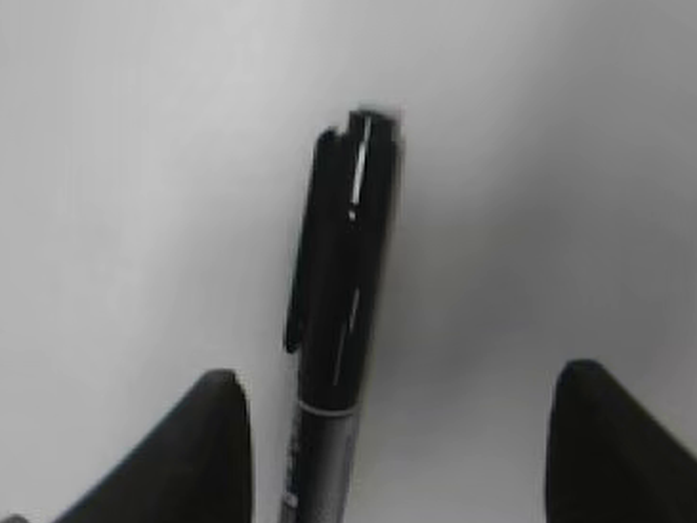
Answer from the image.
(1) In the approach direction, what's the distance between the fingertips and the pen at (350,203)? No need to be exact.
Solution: ~4 cm
